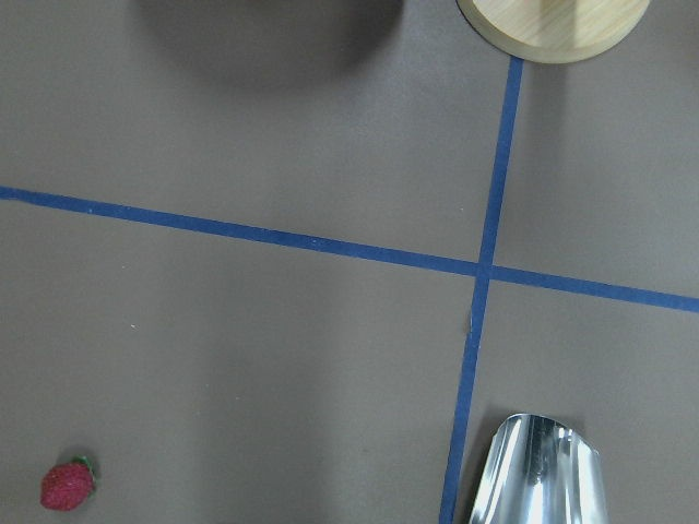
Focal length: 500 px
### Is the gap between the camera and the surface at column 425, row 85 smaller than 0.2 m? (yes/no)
no

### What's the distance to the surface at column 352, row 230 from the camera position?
approximately 0.362 m

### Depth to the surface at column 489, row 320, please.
approximately 0.357 m

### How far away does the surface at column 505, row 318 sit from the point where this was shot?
approximately 0.357 m

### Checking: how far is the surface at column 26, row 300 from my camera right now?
approximately 0.361 m

